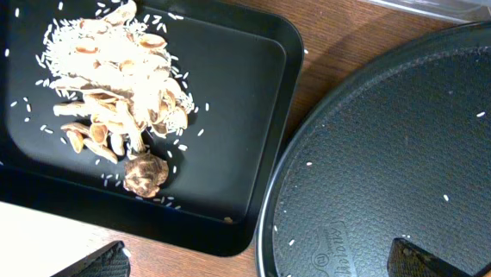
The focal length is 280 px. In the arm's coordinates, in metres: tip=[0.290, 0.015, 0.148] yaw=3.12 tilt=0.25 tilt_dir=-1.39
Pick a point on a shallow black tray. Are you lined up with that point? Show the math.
Shallow black tray: pixel (244, 103)
Where the gripper would land: (268, 158)
Error right in the picture ≈ -0.022 m
Error up in the picture ≈ 0.046 m
Picture right, in the arm's axes = (cos(yaw), sin(yaw)) = (cos(3.12), sin(3.12)) = (-1.000, 0.022)
Picture up, in the arm's axes = (-sin(yaw), cos(yaw)) = (-0.022, -1.000)
Move = error right × picture right + error up × picture up = -0.022 × (-1.000, 0.022) + 0.046 × (-0.022, -1.000) = (0.021, -0.046) m
Goal = tip + move = (0.290, 0.015) + (0.021, -0.046) = (0.311, -0.031) m
Distance to move = √(0.021² + (-0.046)²) = 0.051 m
Lined up (within 0.02 m)? 0.051 ≥ 0.02, so no
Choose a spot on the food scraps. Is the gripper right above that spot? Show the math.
Food scraps: pixel (114, 78)
Where the gripper would land: (268, 158)
Error right in the picture ≈ -0.130 m
Error up in the picture ≈ 0.065 m
Picture right, in the arm's axes = (cos(yaw), sin(yaw)) = (cos(3.12), sin(3.12)) = (-1.000, 0.022)
Picture up, in the arm's axes = (-sin(yaw), cos(yaw)) = (-0.022, -1.000)
Move = error right × picture right + error up × picture up = -0.130 × (-1.000, 0.022) + 0.065 × (-0.022, -1.000) = (0.129, -0.068) m
Goal = tip + move = (0.290, 0.015) + (0.129, -0.068) = (0.419, -0.053) m
Distance to move = √(0.129² + (-0.068)²) = 0.146 m
Lined up (within 0.02 m)? 0.146 ≥ 0.02, so no
